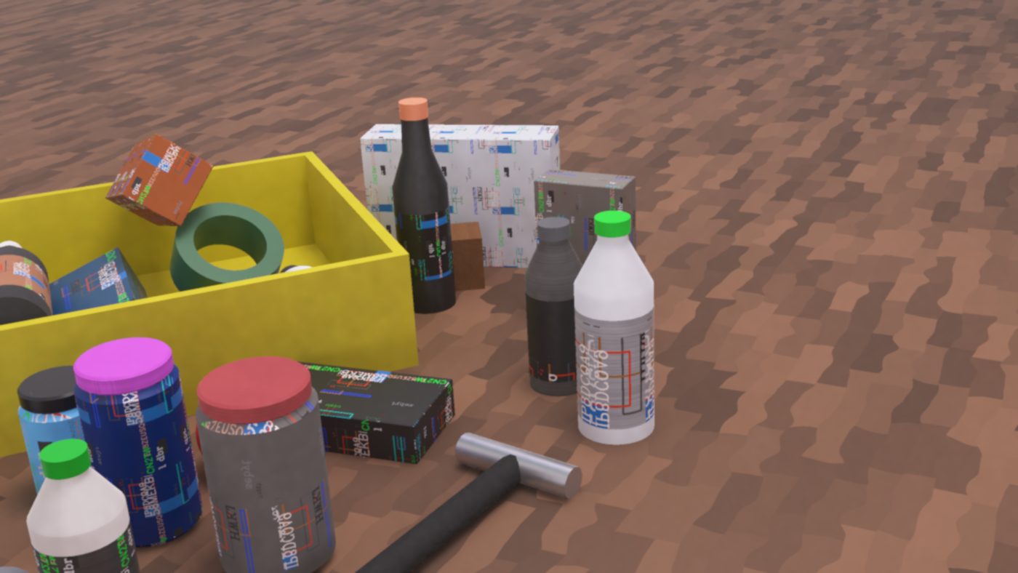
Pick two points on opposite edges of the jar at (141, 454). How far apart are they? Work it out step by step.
Actual span ≈ 16.2 cm
Opposite edges: (117, 339), (160, 544)
Apparent span = √((160 - 117)² + (544 - 339)²) = 209 px
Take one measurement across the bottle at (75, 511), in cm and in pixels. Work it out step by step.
Actual span ≈ 6.2 cm
Opposite edges: (27, 521), (125, 501)
Apparent span = √((125 - 27)² + (521 - 501)²) = 100 px
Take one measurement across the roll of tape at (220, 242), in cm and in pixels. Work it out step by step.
Actual span ≈ 11.6 cm
Opposite edges: (172, 252), (279, 232)
Apparent span = √((279 - 172)² + (252 - 232)²) = 109 px
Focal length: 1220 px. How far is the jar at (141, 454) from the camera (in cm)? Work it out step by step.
Depth = focal length · actual span / apparent span = 1220 · 16.2 / 209 = 94.6 cm
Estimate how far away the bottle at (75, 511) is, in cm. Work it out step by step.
Depth = focal length · actual span / apparent span = 1220 · 6.2 / 100 = 75.6 cm
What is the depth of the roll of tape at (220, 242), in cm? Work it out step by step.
Depth = focal length · actual span / apparent span = 1220 · 11.6 / 109 = 129.8 cm
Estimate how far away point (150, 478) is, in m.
0.93
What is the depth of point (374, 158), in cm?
143.3
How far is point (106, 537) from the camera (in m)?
0.80
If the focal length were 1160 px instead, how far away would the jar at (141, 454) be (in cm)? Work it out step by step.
Depth = focal length · actual span / apparent span = 1160 · 16.2 / 209 = 89.9 cm
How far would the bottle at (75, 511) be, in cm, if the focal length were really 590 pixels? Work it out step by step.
Depth = focal length · actual span / apparent span = 590 · 6.2 / 100 = 36.6 cm
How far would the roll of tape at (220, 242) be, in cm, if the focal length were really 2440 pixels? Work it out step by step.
Depth = focal length · actual span / apparent span = 2440 · 11.6 / 109 = 259.7 cm
